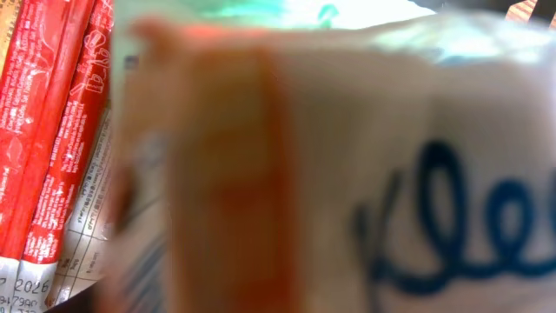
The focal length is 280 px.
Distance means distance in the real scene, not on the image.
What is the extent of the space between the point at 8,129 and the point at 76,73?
0.089 ft

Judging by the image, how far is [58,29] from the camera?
84 millimetres

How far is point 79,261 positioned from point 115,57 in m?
0.073

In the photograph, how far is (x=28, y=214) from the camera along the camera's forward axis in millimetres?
91

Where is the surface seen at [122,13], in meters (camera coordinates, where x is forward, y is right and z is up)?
(0.092, -0.052, 0.048)

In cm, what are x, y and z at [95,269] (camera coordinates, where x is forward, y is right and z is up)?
(10.4, -6.8, -4.1)

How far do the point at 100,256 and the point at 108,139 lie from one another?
44 millimetres

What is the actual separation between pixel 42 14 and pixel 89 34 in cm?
1.3

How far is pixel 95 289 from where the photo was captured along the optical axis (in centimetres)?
6.3

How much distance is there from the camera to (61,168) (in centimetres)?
9.1

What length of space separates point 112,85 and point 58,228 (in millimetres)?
51

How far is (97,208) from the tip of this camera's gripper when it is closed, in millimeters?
66

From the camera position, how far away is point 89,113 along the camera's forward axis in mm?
90

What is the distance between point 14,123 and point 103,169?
1.10 inches

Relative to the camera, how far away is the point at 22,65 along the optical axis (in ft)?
0.277

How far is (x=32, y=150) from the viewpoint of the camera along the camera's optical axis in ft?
0.290

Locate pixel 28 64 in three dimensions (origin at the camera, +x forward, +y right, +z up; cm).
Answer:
(8.5, -7.6, 2.8)

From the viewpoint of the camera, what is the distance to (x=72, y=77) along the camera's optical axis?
87mm

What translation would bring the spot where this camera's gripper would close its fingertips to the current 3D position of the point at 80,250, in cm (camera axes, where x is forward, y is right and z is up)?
(0.5, -7.0, 0.0)

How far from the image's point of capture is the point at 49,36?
84 millimetres
